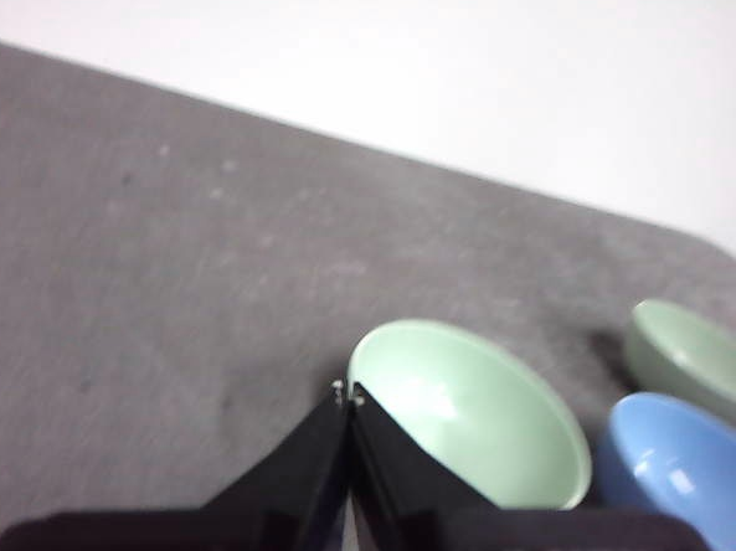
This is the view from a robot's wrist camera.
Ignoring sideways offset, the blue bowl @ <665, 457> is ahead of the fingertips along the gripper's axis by 0.213 metres.
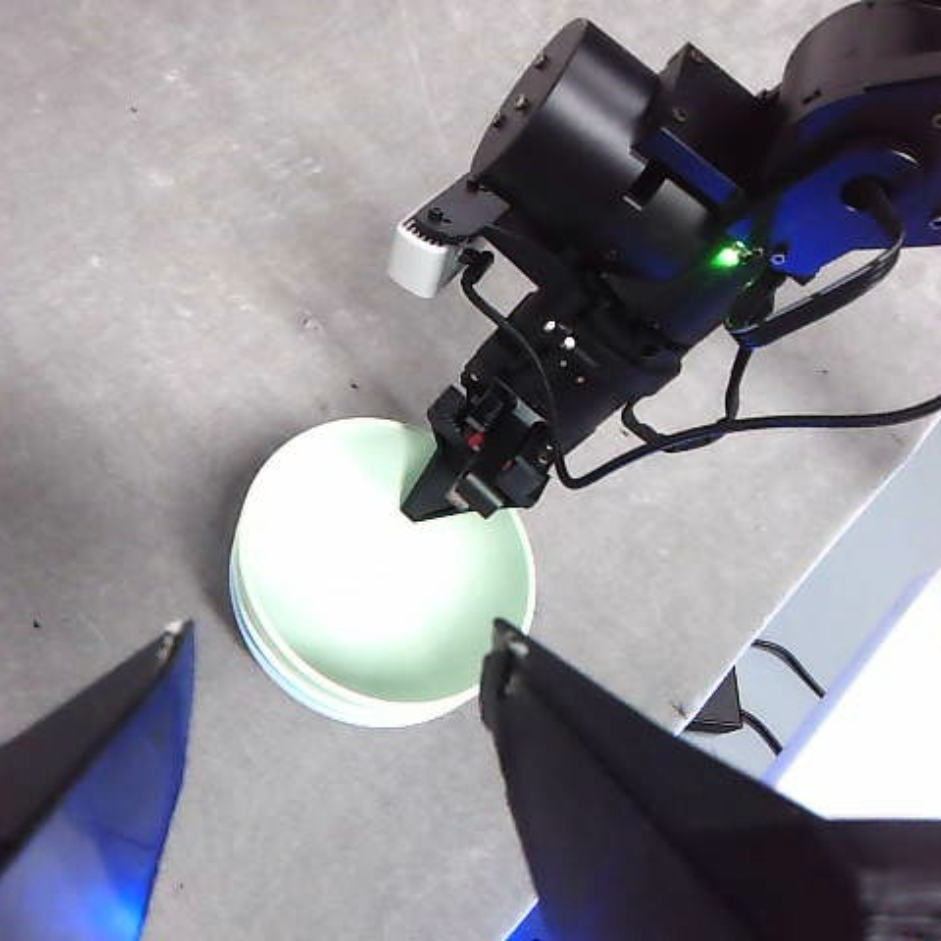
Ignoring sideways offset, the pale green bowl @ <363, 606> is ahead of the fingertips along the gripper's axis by 0.266 metres.
